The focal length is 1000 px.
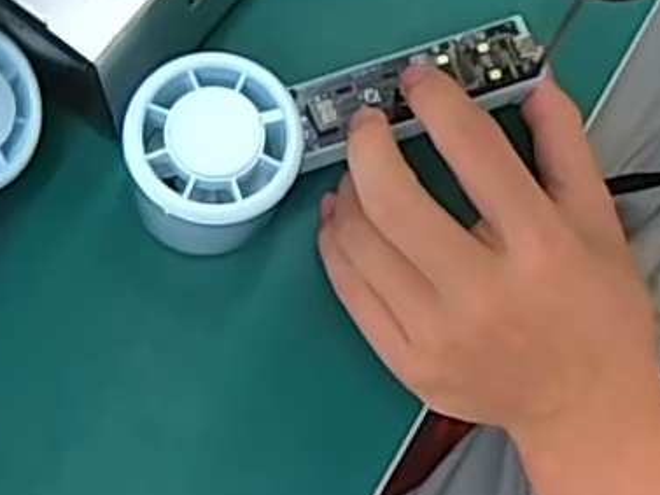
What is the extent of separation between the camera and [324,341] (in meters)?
0.37

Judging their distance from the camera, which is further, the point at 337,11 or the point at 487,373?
the point at 337,11

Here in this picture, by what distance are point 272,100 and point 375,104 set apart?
4.1 centimetres

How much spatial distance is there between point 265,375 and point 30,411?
0.282 ft

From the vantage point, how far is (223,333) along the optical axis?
367 millimetres

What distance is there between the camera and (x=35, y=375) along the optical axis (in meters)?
0.35

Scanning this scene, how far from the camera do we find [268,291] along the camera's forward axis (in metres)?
0.37

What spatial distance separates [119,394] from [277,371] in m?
0.06

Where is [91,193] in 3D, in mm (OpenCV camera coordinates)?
(-89, -20, 364)

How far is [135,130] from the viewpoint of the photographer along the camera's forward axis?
316 mm

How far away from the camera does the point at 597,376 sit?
0.35 m

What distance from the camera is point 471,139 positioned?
318 mm

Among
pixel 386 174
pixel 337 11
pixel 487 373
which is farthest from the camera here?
pixel 337 11

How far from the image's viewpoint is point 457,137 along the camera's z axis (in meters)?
0.32

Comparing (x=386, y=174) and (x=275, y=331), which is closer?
(x=386, y=174)

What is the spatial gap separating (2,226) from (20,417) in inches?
2.76

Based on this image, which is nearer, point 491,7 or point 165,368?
point 165,368

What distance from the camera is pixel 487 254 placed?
1.041 ft

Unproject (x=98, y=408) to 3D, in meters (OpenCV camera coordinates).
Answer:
(-0.084, 0.058, 0.357)

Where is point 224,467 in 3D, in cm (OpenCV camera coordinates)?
(-3.8, 8.0, 36.0)

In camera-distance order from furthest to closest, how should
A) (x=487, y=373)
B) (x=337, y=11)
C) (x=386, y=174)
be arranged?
(x=337, y=11), (x=487, y=373), (x=386, y=174)

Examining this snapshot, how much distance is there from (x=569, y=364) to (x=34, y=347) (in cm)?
18.8

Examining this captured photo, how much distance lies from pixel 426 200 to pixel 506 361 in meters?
0.07
